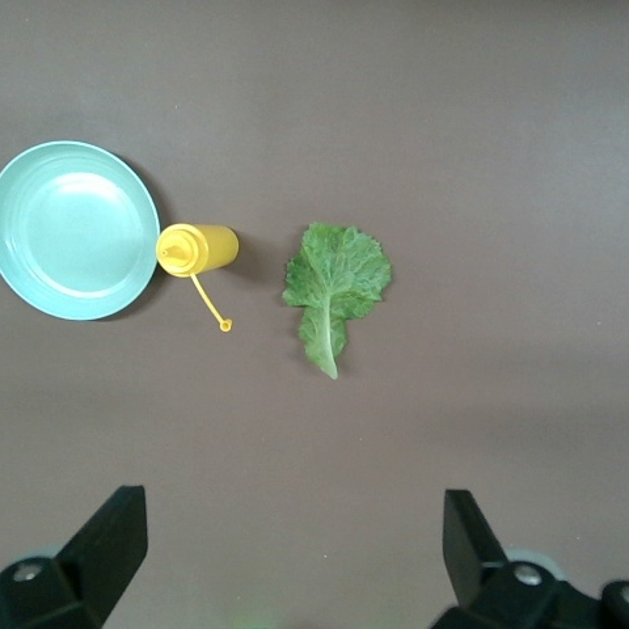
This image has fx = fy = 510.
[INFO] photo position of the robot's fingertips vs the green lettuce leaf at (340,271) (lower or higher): Lower.
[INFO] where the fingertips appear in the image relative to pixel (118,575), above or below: Above.
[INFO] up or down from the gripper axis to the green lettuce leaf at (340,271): Up.
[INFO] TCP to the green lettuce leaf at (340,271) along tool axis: 42 cm.
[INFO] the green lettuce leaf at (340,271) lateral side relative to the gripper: Right.
